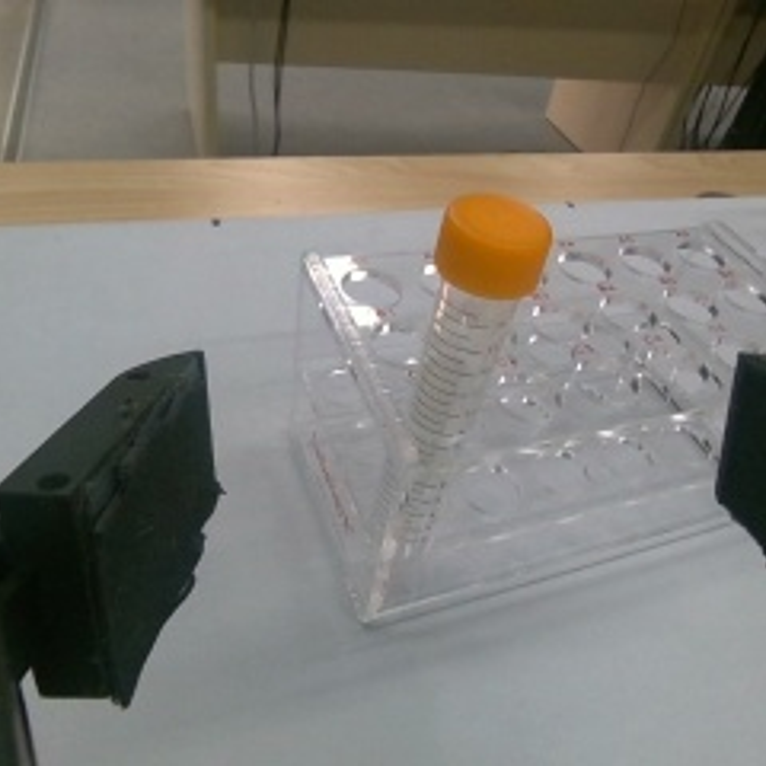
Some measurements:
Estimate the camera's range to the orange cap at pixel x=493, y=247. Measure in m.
about 0.123 meters
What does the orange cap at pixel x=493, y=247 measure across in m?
about 0.020 meters
